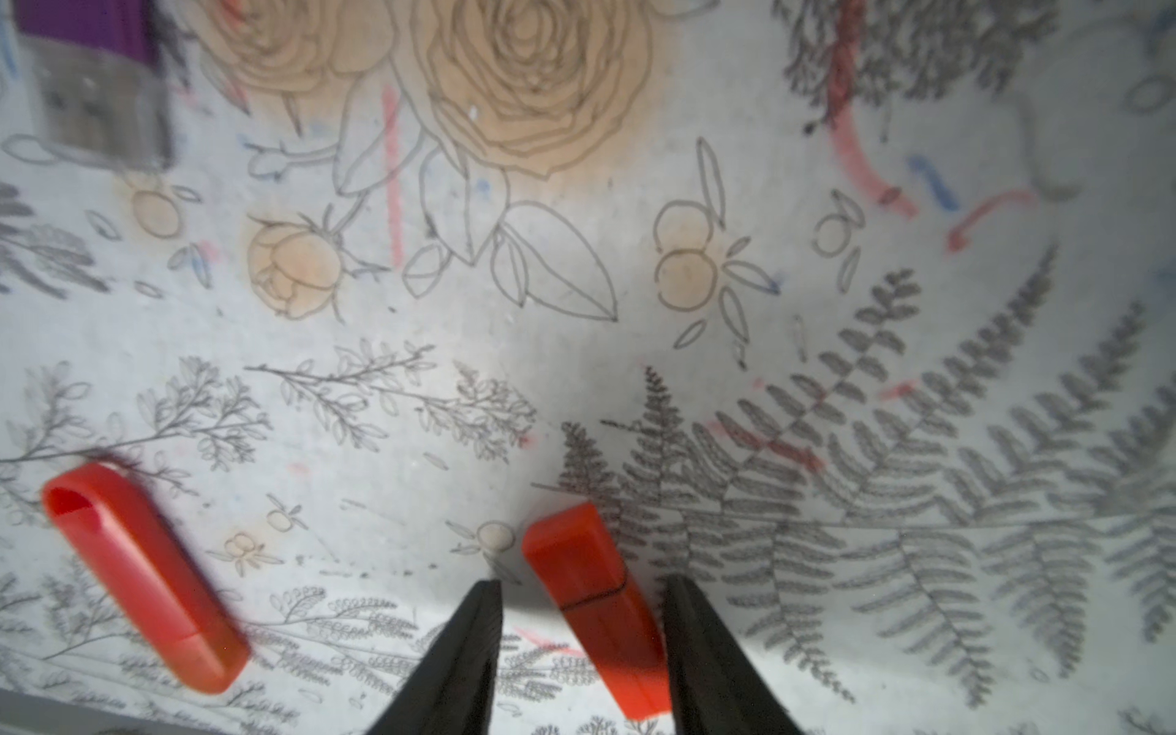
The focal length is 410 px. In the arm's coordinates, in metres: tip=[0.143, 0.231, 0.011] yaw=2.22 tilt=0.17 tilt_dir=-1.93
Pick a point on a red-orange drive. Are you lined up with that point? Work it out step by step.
Red-orange drive: at (104, 514)
Going straight down, the gripper lands at: (584, 602)
Error right in the image ~ -0.107 m
Error up in the image ~ 0.020 m
Image right, in the arm's axes = (cos(yaw), sin(yaw)) = (cos(2.22), sin(2.22)) = (-0.605, 0.797)
Image up, in the arm's axes = (-sin(yaw), cos(yaw)) = (-0.797, -0.605)
Move = error right * image right + error up * image up = -0.107 * (-0.605, 0.797) + 0.020 * (-0.797, -0.605) = (0.049, -0.097) m
New position = tip + move = (0.143, 0.231) + (0.049, -0.097) = (0.192, 0.134) m
Length of the move = sqrt(0.049**2 + (-0.097)**2) = 0.109 m
Lined up (within 0.02 m)? 0.109 >= 0.02, so no
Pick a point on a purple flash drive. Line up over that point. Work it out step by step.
Purple flash drive: at (95, 139)
Going straight down, the gripper lands at: (584, 602)
Error right in the image ~ -0.078 m
Error up in the image ~ 0.089 m
Image right, in the arm's axes = (cos(yaw), sin(yaw)) = (cos(2.22), sin(2.22)) = (-0.605, 0.797)
Image up, in the arm's axes = (-sin(yaw), cos(yaw)) = (-0.797, -0.605)
Move = error right * image right + error up * image up = -0.078 * (-0.605, 0.797) + 0.089 * (-0.797, -0.605) = (-0.024, -0.116) m
New position = tip + move = (0.143, 0.231) + (-0.024, -0.116) = (0.119, 0.115) m
Length of the move = sqrt((-0.024)**2 + (-0.116)**2) = 0.118 m
Lined up to begin with (within 0.02 m)? 0.118 >= 0.02, so no
